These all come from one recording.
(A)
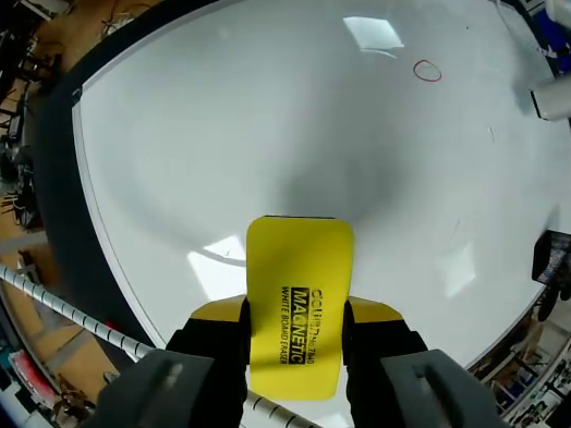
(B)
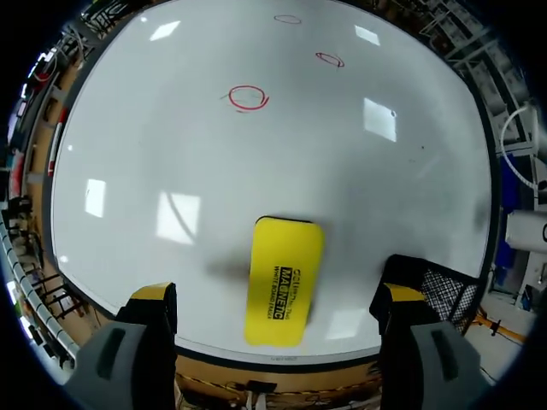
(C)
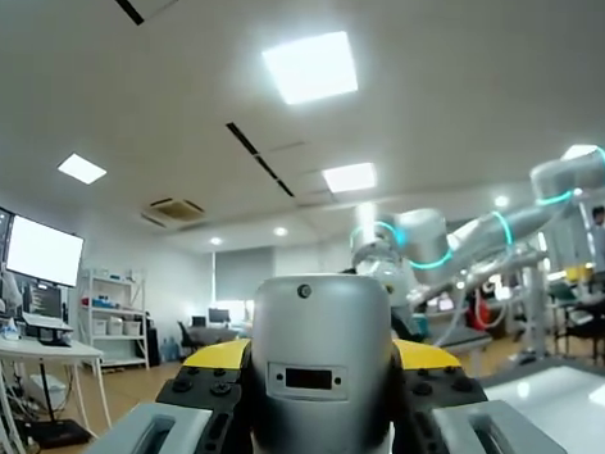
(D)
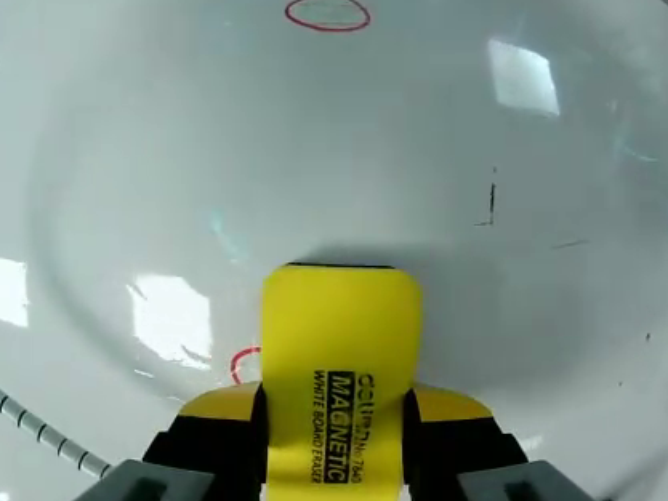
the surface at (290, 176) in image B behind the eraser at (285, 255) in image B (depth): 2.5 cm
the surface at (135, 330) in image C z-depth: 368.1 cm
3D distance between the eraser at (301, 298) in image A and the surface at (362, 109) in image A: 15.9 cm
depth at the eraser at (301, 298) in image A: 9.6 cm
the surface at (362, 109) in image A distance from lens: 17.4 cm
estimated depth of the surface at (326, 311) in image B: 15.3 cm
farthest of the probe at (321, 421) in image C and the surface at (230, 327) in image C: the surface at (230, 327) in image C
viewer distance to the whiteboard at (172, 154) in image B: 13.8 cm
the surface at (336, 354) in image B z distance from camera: 15.6 cm
